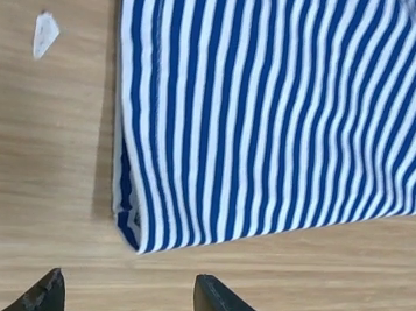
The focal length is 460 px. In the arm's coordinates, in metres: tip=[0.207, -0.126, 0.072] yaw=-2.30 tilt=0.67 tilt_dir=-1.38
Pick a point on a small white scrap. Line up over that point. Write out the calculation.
Small white scrap: pixel (44, 33)
Where the gripper would land: (71, 222)
Gap right in the image ≈ -0.007 m
Gap up in the image ≈ 0.077 m
Image right, in the arm's axes = (cos(yaw), sin(yaw)) = (cos(-2.30), sin(-2.30)) = (-0.666, -0.746)
Image up, in the arm's axes = (-sin(yaw), cos(yaw)) = (0.746, -0.666)
Move = gap right × image right + gap up × image up = -0.007 × (-0.666, -0.746) + 0.077 × (0.746, -0.666) = (0.062, -0.046) m
Goal = tip + move = (0.207, -0.126) + (0.062, -0.046) = (0.269, -0.172) m
Length of the move = √(0.062² + (-0.046)²) = 0.077 m
Lined up already (within 0.02 m)? 0.077 ≥ 0.02, so no
